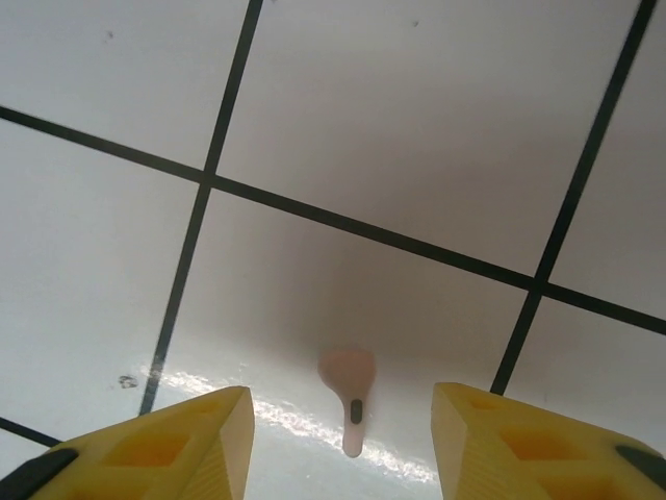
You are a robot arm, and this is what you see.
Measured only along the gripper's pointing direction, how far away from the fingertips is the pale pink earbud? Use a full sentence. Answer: Only counting the approach direction, the pale pink earbud is forward of the fingertip plane by 1.0 inches.
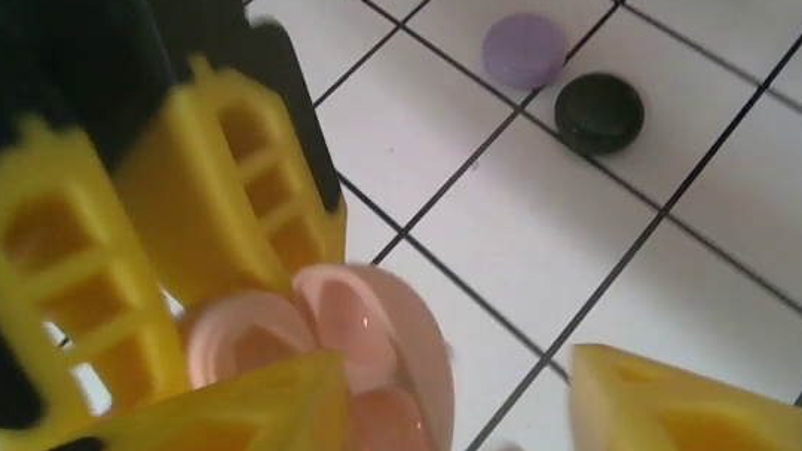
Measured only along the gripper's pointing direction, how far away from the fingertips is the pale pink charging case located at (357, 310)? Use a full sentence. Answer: Only counting the approach direction, the pale pink charging case is forward of the fingertip plane by 0.4 inches.
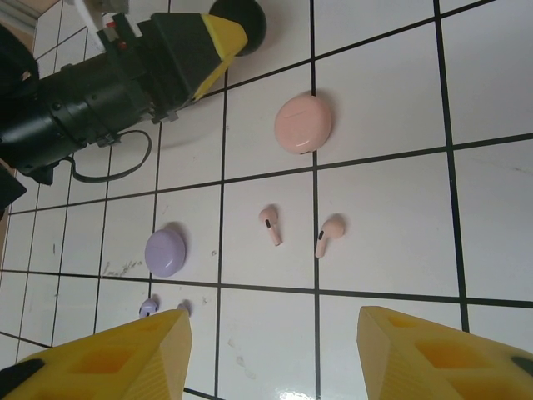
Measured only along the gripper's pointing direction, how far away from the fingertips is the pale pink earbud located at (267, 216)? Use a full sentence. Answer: Only counting the approach direction, the pale pink earbud located at (267, 216) is forward of the fingertip plane by 7.1 inches.
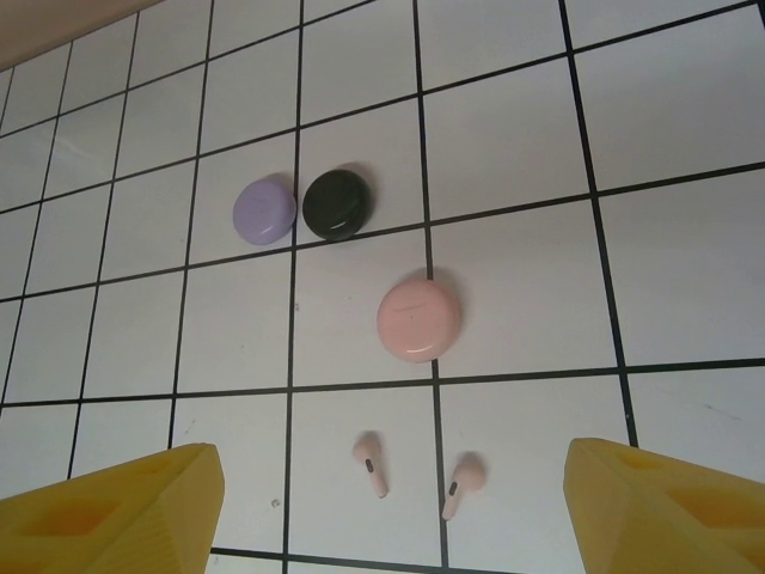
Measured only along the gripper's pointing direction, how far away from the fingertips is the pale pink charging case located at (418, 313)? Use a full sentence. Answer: Only counting the approach direction, the pale pink charging case is forward of the fingertip plane by 6.6 inches.
